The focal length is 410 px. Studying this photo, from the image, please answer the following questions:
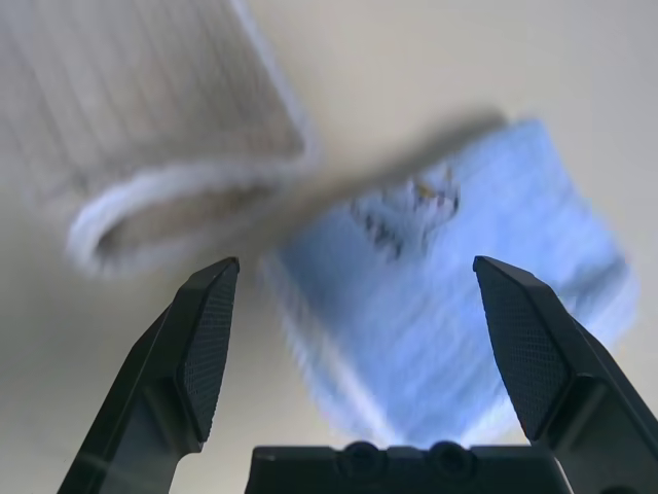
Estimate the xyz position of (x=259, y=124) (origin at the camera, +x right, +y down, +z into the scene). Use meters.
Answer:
(-0.031, -0.059, 0.195)

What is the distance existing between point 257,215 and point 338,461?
5.73 inches

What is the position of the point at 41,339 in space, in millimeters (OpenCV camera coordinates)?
(-119, 39, 170)

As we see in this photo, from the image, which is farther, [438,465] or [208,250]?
[208,250]

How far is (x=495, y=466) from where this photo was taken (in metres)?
0.063

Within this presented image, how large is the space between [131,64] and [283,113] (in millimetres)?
73

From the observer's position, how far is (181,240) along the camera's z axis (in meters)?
0.190

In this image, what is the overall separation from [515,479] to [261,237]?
0.152 meters

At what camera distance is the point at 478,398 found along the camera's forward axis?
157mm

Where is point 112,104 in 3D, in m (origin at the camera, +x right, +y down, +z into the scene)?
(-0.096, -0.065, 0.182)

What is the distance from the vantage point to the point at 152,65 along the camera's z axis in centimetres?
18.8

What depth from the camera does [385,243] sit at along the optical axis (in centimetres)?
15.4

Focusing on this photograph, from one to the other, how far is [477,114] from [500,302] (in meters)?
0.130

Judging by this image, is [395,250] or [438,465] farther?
[395,250]

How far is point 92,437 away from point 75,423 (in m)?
0.129

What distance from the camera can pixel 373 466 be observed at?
64 millimetres

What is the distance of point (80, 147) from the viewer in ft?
0.585

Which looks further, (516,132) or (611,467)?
(516,132)

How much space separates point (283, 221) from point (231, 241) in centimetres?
2.6

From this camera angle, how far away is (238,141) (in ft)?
0.631

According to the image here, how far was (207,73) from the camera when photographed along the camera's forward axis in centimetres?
19.3
